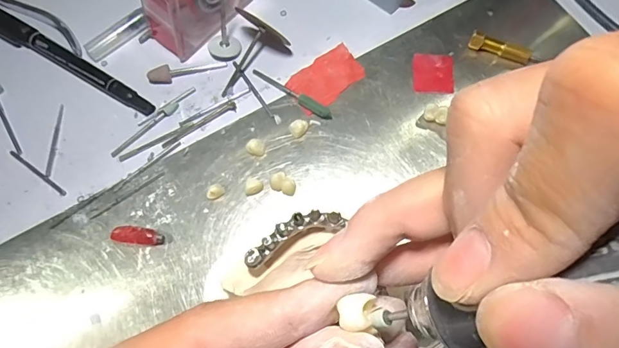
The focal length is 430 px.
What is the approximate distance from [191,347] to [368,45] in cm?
19.9

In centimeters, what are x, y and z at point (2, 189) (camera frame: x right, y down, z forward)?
(-16.9, 0.8, 23.4)

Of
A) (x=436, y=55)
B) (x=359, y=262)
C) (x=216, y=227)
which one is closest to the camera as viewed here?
(x=359, y=262)

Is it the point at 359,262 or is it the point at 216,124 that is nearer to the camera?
the point at 359,262

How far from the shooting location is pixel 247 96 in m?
0.245

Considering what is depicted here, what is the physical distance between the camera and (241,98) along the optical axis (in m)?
0.245

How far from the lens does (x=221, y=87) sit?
0.248 meters

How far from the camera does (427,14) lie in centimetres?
25.8

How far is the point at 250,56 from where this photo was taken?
0.829 feet

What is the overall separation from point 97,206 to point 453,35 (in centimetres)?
22.1

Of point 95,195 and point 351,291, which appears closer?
point 351,291

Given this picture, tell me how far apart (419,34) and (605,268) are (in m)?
0.205

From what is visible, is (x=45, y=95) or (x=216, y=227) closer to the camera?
(x=216, y=227)

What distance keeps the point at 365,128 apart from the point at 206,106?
9.2 cm

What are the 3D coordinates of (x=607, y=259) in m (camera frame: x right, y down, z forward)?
(0.050, 0.014, 0.072)

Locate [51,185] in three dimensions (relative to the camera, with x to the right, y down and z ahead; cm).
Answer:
(-14.1, 0.6, 23.3)

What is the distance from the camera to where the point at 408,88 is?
0.786 ft

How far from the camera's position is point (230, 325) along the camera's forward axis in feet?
0.364

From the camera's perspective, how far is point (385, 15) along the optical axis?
261 millimetres

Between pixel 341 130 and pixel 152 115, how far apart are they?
0.353 feet

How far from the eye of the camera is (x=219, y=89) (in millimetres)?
248

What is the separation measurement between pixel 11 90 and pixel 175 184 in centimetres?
12.1

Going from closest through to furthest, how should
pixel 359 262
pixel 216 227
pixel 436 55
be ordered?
pixel 359 262
pixel 216 227
pixel 436 55
